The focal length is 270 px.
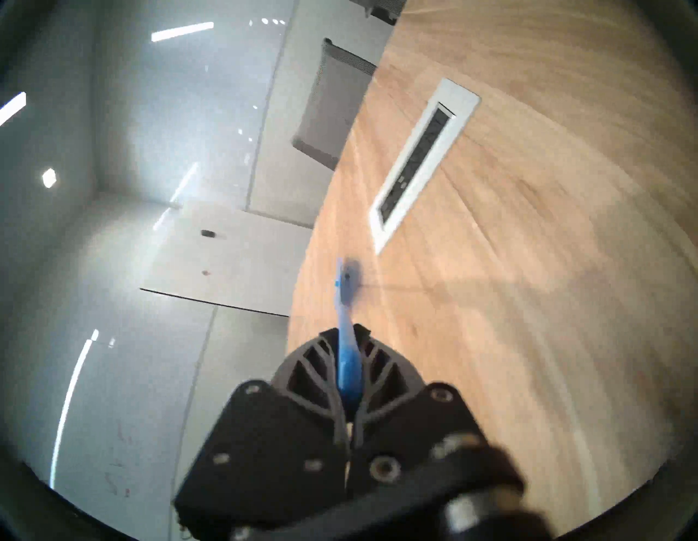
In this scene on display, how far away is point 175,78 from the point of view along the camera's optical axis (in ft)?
6.745

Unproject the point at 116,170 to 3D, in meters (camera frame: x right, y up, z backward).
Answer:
(-2.623, 1.072, -2.615)

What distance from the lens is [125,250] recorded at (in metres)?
2.354

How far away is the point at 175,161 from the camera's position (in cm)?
263.3

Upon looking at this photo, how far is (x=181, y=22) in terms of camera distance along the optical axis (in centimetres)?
171.2

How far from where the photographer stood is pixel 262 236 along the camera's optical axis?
2.825m

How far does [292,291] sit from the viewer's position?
2.526m

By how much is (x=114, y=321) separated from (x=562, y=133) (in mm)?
2753

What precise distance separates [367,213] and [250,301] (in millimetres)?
2032

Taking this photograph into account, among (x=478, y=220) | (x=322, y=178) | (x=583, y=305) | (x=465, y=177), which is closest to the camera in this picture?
(x=583, y=305)

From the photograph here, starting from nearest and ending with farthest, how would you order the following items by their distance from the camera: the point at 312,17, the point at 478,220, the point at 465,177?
1. the point at 478,220
2. the point at 465,177
3. the point at 312,17

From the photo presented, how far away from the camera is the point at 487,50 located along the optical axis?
25.2 centimetres

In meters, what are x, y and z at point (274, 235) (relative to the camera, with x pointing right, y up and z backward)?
(-0.781, 0.322, -2.914)

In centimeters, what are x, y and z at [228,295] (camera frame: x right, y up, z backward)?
(-100.9, -27.1, -224.3)

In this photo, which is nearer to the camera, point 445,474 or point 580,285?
point 445,474

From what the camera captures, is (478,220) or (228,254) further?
(228,254)

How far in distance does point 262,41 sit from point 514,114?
256.2 centimetres

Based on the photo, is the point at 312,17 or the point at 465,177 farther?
the point at 312,17

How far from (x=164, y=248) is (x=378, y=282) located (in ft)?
8.276

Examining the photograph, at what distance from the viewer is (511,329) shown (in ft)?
0.567

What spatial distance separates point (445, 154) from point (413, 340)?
0.215 metres

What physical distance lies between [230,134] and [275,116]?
49.4cm

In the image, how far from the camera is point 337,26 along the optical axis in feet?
6.167
